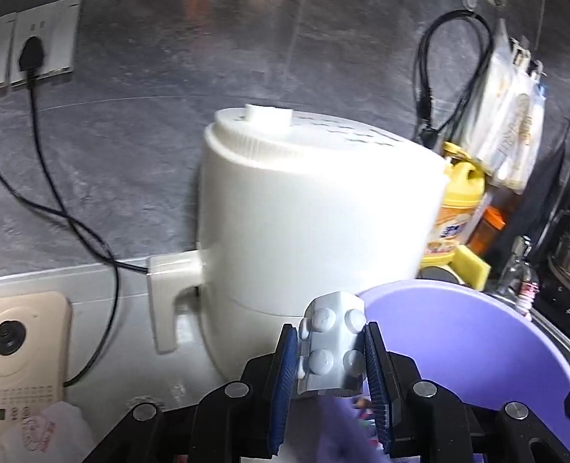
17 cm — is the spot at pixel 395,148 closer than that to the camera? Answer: No.
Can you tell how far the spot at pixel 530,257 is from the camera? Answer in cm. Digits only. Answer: 51.5
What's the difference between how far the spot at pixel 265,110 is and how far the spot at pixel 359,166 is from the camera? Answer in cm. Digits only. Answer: 4.1
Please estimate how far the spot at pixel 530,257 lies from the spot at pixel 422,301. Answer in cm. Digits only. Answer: 51.2
